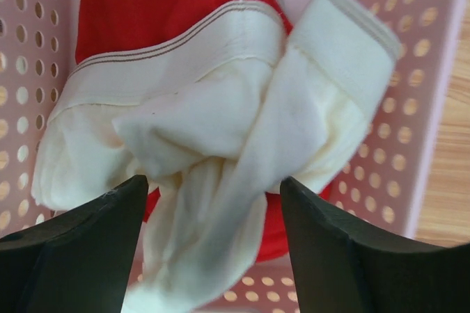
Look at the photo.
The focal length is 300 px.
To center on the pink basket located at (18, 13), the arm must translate left.
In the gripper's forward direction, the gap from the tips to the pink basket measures 5.4 centimetres.
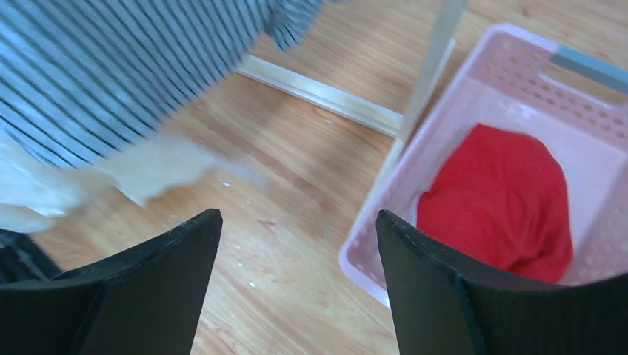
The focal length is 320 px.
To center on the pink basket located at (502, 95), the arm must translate right.
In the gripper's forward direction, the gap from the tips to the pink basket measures 23.7 centimetres.
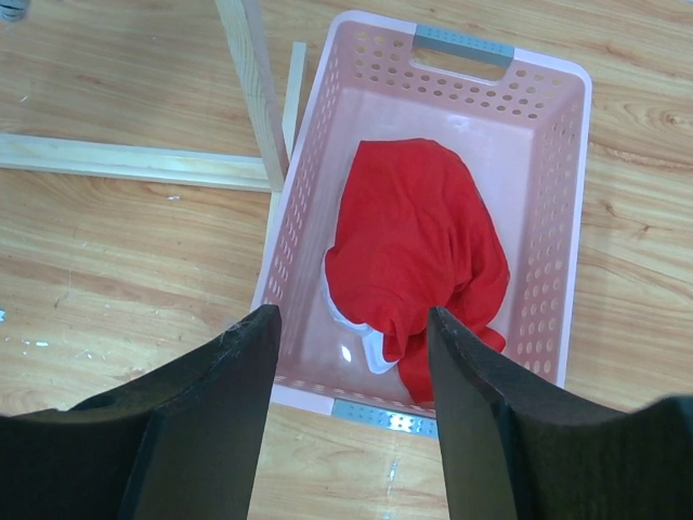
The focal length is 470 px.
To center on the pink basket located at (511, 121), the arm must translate right.
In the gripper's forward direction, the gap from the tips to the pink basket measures 29.5 centimetres.
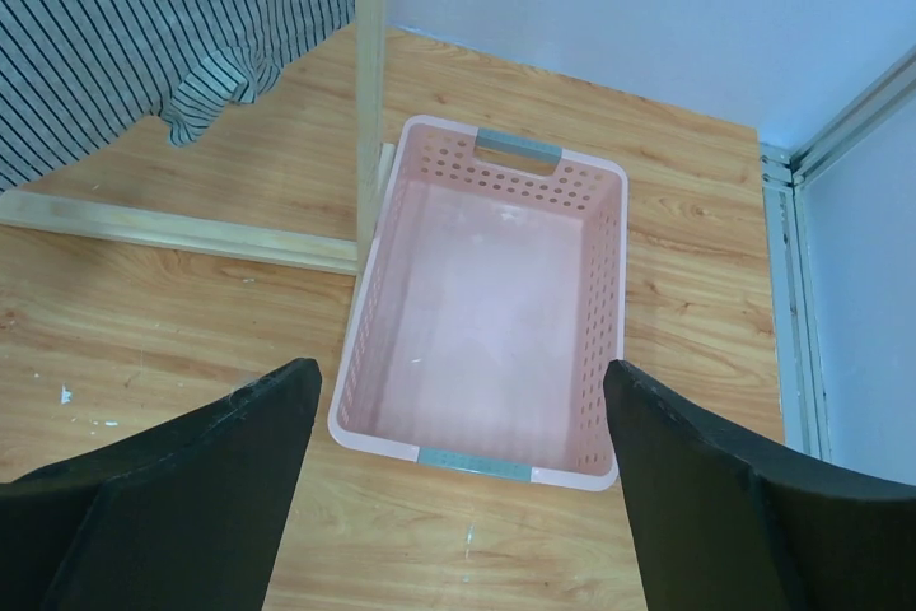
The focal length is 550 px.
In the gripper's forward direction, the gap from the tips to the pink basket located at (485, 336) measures 22.1 centimetres.
